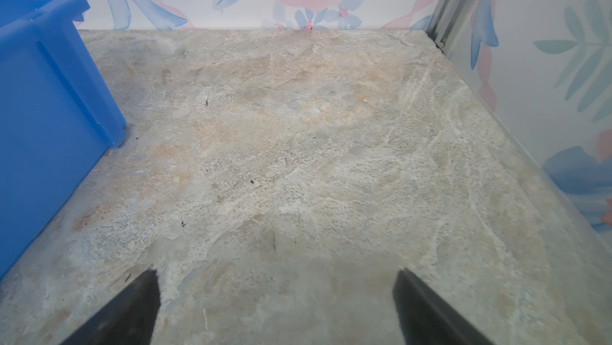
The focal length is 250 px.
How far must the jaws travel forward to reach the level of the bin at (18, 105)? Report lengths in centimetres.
8.0 centimetres
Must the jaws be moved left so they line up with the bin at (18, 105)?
yes
